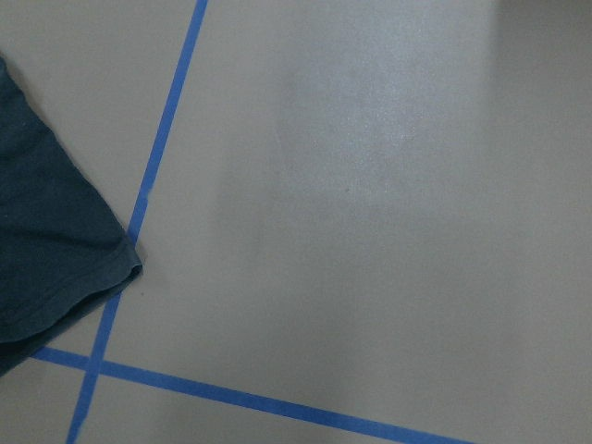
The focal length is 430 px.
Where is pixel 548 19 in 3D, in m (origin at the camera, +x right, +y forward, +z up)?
(0.210, 0.357, 0.168)

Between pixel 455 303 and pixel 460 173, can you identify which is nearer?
pixel 455 303

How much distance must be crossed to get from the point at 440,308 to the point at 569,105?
0.19 meters

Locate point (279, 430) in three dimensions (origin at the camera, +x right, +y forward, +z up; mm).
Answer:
(-12, 298, -146)

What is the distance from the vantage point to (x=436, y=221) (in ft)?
1.07

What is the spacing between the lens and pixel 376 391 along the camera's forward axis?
0.30m

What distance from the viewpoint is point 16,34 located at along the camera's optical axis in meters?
0.38

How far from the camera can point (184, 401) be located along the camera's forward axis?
305 millimetres

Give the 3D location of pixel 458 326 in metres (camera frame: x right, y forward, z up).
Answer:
(0.116, 0.308, -0.077)

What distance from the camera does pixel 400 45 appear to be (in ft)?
1.17

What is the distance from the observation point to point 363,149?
13.38 inches

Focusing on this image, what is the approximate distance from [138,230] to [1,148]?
138 millimetres

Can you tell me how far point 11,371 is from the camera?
315mm

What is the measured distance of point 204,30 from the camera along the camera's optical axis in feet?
1.21

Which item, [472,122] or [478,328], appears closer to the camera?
[478,328]

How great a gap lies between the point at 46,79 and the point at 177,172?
0.15 m

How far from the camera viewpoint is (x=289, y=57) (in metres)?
0.36

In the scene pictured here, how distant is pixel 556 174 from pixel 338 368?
8.76 inches

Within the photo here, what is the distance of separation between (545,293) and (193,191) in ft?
0.90

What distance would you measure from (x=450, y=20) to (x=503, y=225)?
17.8cm
